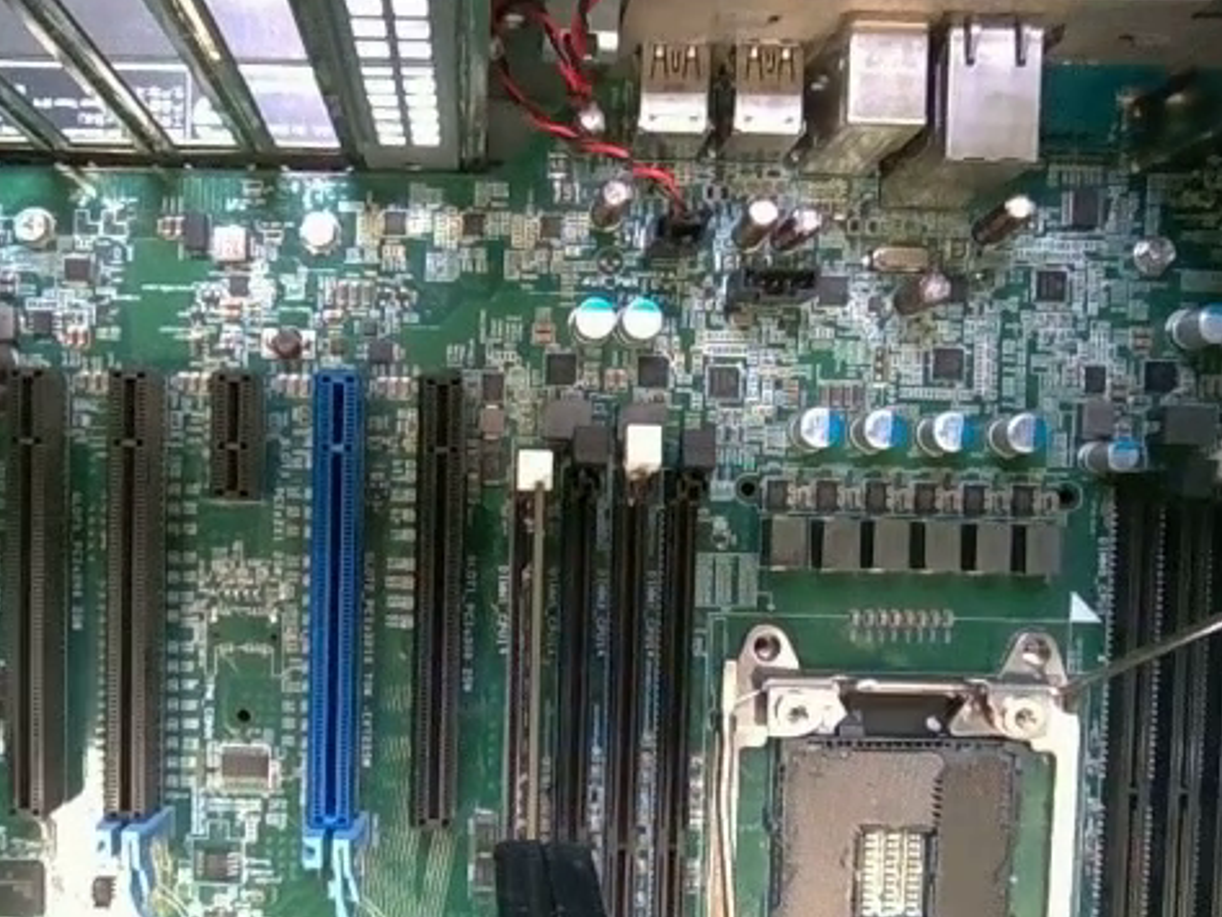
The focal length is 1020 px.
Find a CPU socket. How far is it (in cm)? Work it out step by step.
Location: (895, 838)
Opposite edges: (772, 830), (1082, 839)
Apparent size = sqrt((1082 - 772)**2 + (839 - 830)**2) = 310 px
Actual size ~ 6.6 cm
Depth = focal length * actual size / apparent size = 1020 * 6.6 / 310 = 21.7 cm
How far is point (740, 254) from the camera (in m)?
0.208
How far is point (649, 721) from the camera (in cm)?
20.9
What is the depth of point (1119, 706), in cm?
21.0
